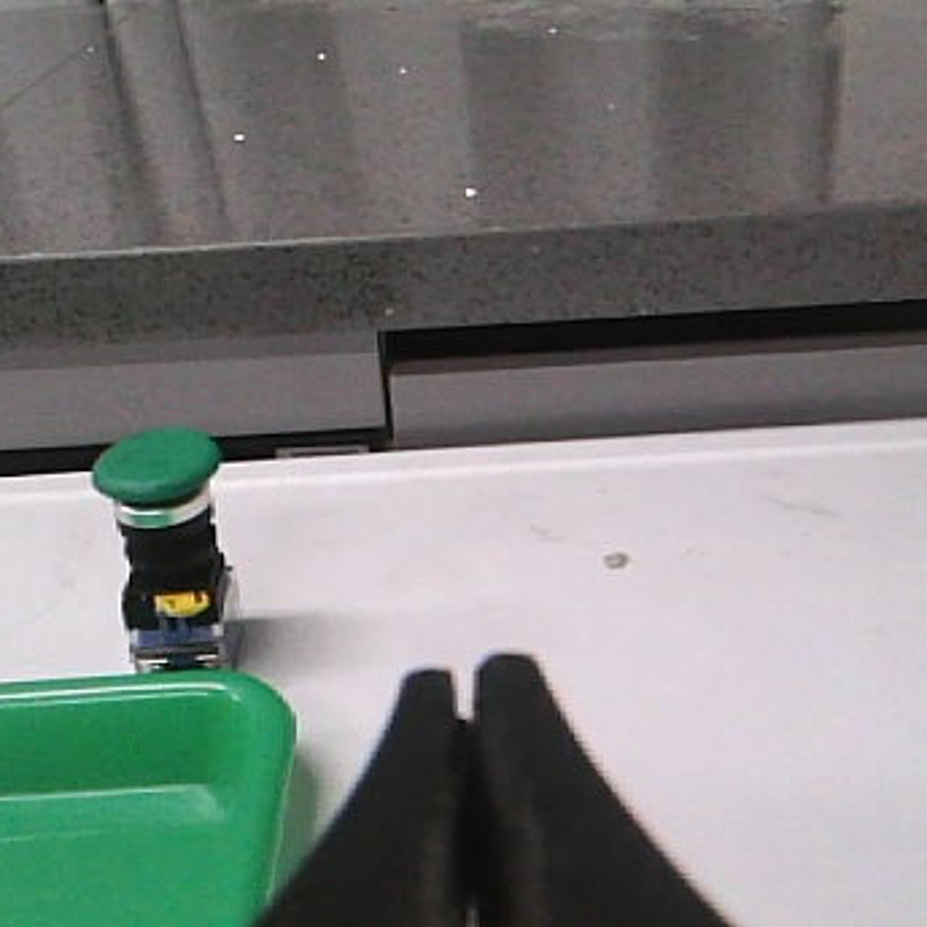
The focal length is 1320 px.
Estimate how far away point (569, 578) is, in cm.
47.0
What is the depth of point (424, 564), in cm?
48.3
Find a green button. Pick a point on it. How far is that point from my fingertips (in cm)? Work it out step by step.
Where the fingertips would meet: pixel (491, 764), depth ≈ 11.7 cm
Green button: pixel (152, 470), depth ≈ 39.7 cm
Ahead = object depth − fingertip depth = 39.7 − 11.7 = 28.0 cm
Right of the fingertips ≈ -9.4 cm
Down from the fingertips ≈ -1.1 cm
Distance = √(ahead² + right² + down²) = √(28.0² + (-9.4)² + (-1.1)²) = 29.6 cm
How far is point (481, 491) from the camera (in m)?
0.529
